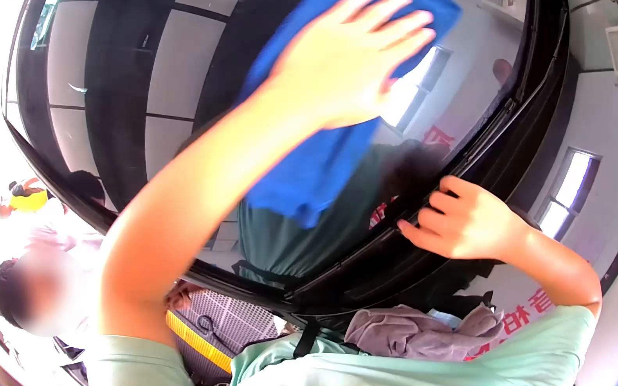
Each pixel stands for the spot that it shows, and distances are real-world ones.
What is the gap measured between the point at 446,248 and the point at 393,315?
18.4 cm

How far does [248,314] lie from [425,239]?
208.4 centimetres

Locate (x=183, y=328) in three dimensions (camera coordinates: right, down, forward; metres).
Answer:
(-1.466, 1.608, 2.211)

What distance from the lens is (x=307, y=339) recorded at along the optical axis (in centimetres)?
47.4

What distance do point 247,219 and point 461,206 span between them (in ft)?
1.437

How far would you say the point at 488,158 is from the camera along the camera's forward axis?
0.301 meters

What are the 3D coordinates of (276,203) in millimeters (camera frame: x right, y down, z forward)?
(-38, 12, 278)

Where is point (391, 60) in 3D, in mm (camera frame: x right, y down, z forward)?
(77, -124, 191)

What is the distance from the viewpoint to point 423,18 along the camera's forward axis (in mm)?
178

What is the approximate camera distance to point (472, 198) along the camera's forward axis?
0.712 ft

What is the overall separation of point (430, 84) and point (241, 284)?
5.604 ft

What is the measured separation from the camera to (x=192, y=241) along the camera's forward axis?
0.189 metres

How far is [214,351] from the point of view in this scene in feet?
6.943

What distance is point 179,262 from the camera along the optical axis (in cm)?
19.2

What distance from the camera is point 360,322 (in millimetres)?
391

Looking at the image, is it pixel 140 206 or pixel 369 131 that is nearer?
pixel 140 206

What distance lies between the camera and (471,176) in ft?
1.035

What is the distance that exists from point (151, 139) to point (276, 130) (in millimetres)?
1346

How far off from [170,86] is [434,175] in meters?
1.398
